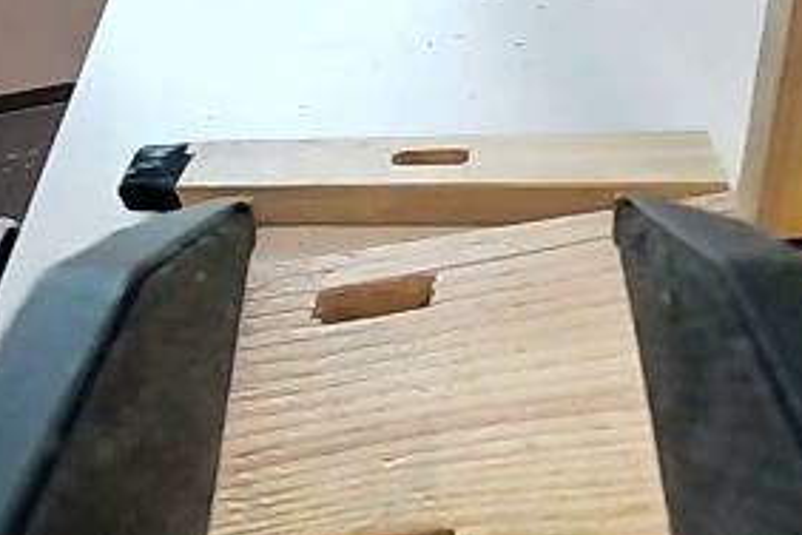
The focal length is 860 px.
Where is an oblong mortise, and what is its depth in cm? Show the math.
Position in the image: (408, 291)
Endpoints: (313, 308), (434, 289)
Span in pixels = √((434 - 313)² + (308 - 289)²) = 122 px
True span ≈ 3.9 cm
Distance from the camera = focal length · true span / span in pixels = 860 · 3.9 / 122 = 27.5 cm
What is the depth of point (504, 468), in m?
0.221
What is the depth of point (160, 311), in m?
0.075
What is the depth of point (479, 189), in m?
0.313
